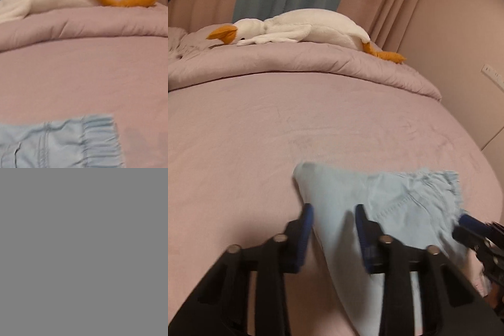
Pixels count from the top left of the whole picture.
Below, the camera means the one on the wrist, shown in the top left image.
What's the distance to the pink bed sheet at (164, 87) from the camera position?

0.323 m

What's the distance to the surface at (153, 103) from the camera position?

0.283 m

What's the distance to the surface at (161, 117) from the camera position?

0.255 m

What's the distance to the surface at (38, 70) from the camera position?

0.399 m

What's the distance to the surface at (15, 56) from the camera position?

0.484 m

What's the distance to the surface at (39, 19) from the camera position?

0.568 m

